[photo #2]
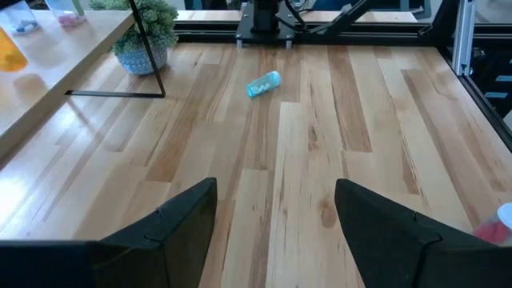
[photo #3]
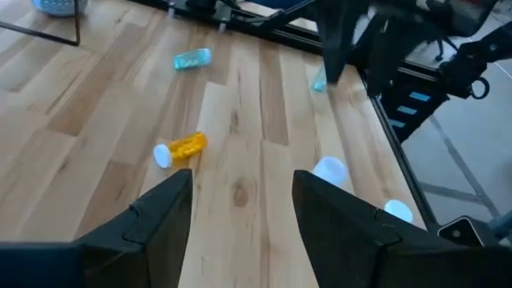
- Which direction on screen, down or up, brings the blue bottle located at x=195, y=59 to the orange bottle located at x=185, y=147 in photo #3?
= down
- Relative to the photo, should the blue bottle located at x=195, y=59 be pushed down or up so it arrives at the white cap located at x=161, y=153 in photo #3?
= down
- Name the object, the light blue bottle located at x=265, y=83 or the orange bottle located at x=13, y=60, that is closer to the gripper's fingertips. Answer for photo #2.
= orange bottle
